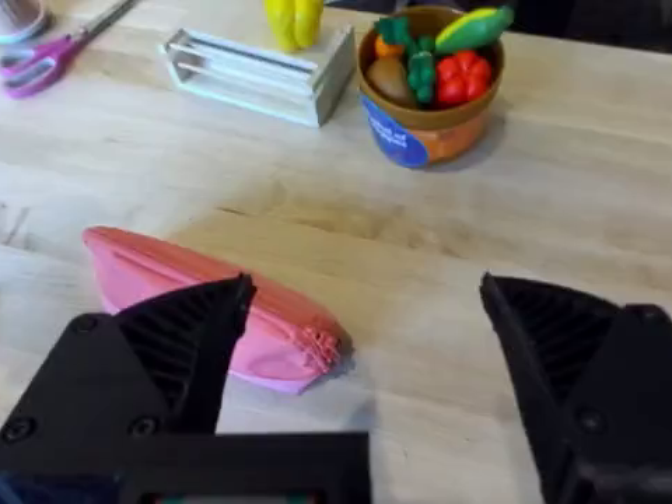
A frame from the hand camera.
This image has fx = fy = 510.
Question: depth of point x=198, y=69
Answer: 23.5 in

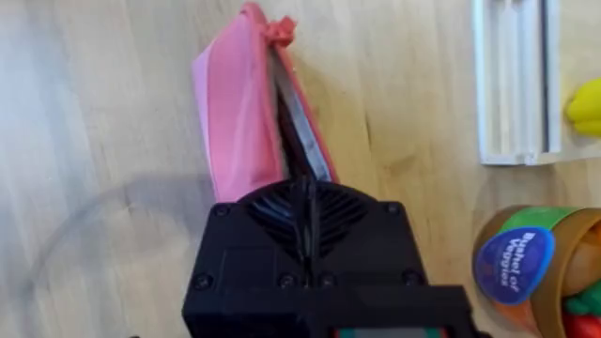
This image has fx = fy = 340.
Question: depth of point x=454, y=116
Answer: 13.9 in

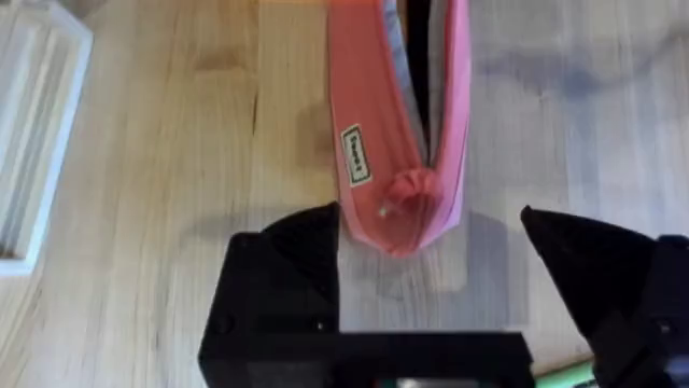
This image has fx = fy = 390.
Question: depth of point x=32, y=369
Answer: 10.3 in

